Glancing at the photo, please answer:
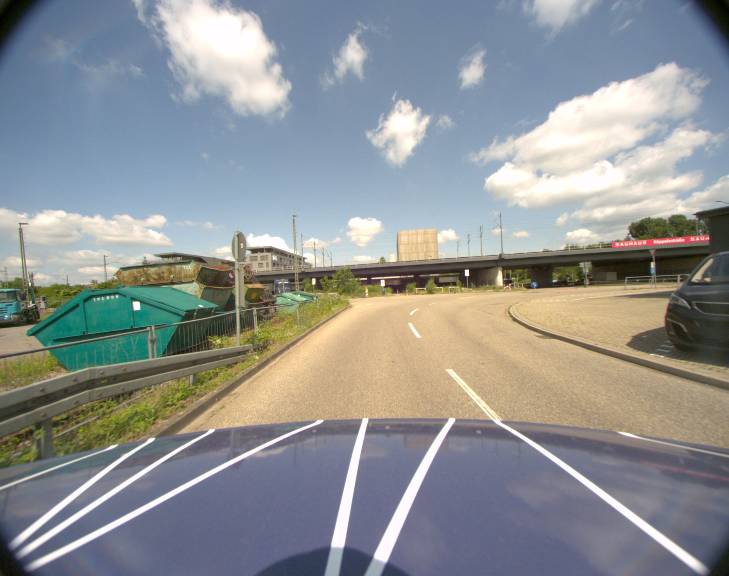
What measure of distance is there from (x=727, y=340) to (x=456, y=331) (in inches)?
218

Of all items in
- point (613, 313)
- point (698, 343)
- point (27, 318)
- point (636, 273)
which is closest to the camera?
point (698, 343)

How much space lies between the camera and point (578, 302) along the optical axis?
1361 cm

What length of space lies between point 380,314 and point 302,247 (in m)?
49.1

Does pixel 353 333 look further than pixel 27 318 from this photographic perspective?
No

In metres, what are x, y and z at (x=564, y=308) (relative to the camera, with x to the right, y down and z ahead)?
(9.32, 0.83, 12.02)

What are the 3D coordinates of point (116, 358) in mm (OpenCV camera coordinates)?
(-5878, 1587, 6033)

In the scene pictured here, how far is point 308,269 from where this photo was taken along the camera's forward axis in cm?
6006

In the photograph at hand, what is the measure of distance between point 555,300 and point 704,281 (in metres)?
12.3

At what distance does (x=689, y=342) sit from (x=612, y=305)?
356 inches

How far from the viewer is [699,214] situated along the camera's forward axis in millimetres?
10587

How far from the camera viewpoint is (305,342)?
26.0ft

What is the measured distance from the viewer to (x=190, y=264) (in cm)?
825

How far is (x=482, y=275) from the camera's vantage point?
196 feet

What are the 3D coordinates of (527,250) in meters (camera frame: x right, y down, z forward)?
(31.21, -7.87, 49.51)

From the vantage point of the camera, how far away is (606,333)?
22.7ft

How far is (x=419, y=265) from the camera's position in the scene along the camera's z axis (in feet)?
185

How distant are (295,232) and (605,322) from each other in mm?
26893

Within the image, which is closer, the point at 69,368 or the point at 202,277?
the point at 69,368

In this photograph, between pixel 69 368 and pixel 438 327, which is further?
pixel 438 327

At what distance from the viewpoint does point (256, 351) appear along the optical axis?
18.6 ft

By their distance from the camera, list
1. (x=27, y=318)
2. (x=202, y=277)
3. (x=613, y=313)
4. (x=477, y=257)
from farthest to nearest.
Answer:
(x=477, y=257)
(x=27, y=318)
(x=613, y=313)
(x=202, y=277)

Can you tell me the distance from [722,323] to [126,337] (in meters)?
11.5
